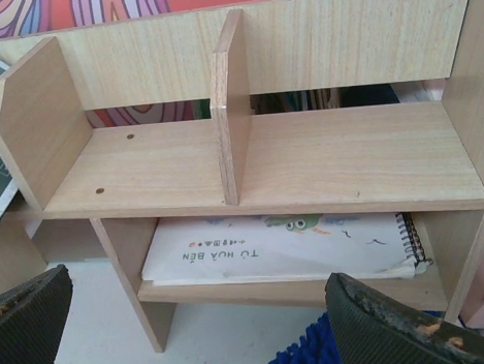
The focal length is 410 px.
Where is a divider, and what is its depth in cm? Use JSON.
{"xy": [229, 94], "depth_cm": 29.2}
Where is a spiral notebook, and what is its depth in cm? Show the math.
Position in the image: (236, 249)
Edge pixels: (149, 252), (421, 244)
Apparent size = √((421 − 149)² + (252 − 244)²) = 272 px
Real size ≈ 29.1 cm
Distance = focal length × real size ÷ apparent size = 410 × 29.1 ÷ 272 = 43.9 cm
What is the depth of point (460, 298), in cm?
36.6
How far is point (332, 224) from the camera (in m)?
0.45
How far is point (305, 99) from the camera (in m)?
0.51
